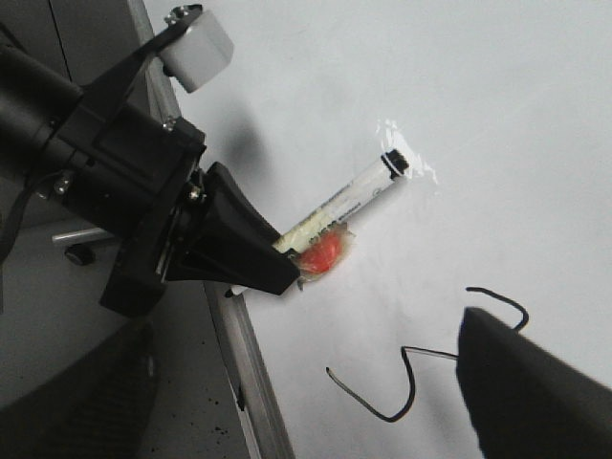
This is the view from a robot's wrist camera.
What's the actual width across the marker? 0.6 in
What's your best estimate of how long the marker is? Around 3.3 in, longest side.
